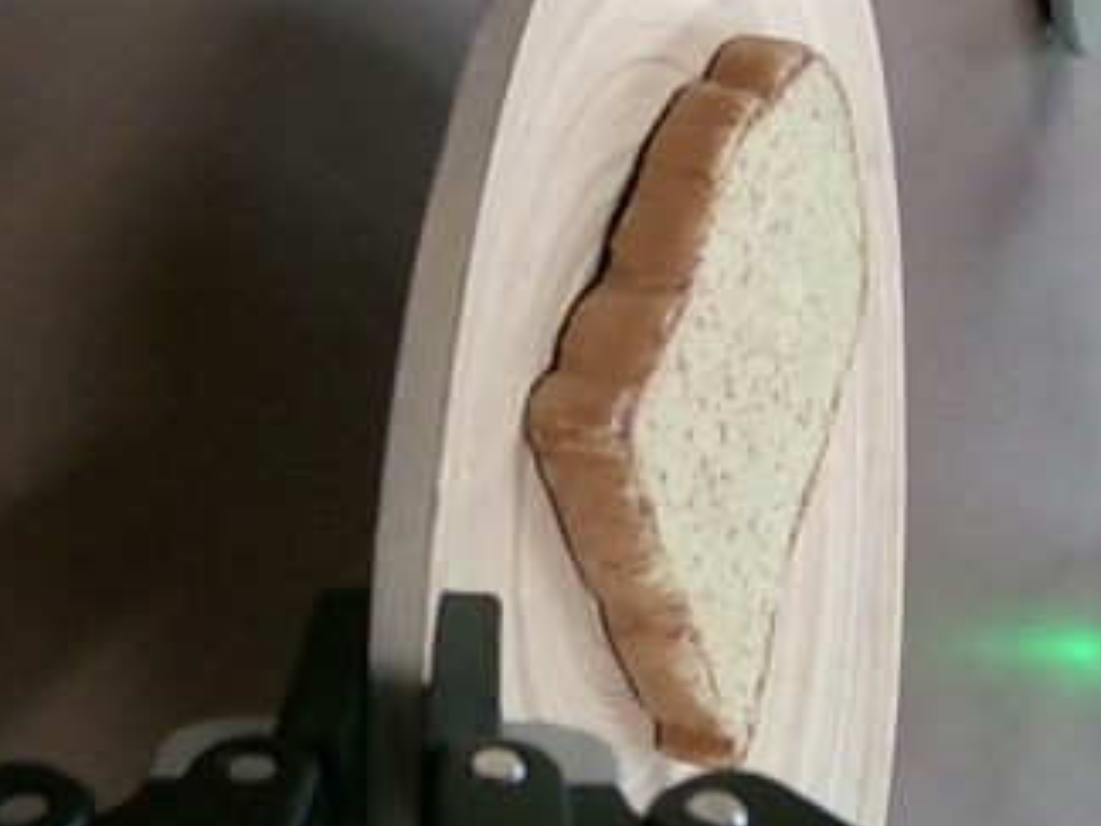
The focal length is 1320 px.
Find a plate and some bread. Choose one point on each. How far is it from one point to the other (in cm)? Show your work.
Plate: pixel (650, 73), depth: about 24.8 cm
Bread: pixel (766, 341), depth: about 27.1 cm
Offset across the image: about 5.9 cm
Depth offset = 27.1 - 24.8 = 2.3 cm
Straight-line distance = sqrt(offset across the image^2 + depth offset^2) = sqrt(5.9^2 + 2.3^2) = 6.3 cm
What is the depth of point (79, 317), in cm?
23.4
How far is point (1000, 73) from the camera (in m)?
0.836
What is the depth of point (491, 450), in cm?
20.1
